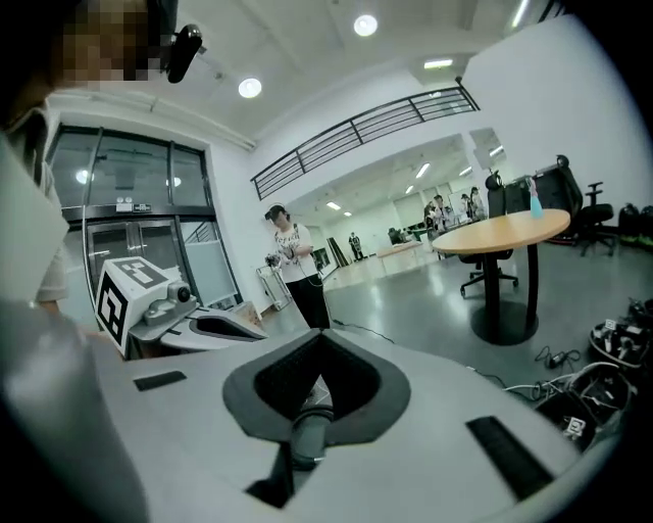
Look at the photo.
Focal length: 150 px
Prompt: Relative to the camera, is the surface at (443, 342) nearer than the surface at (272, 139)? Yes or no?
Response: Yes

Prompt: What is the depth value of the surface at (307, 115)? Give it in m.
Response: 3.27 metres

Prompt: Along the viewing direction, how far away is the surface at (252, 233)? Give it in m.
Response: 3.71 metres

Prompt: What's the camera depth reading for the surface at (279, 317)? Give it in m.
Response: 2.99 metres

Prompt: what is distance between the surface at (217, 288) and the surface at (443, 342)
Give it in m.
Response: 3.61 metres

